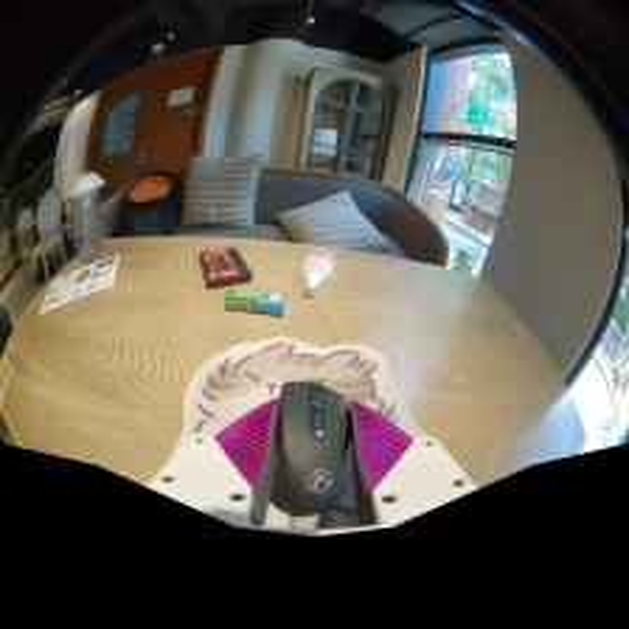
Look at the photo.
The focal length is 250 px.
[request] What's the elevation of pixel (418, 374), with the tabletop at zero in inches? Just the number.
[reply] 0
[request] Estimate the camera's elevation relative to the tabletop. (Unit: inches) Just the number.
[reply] 8
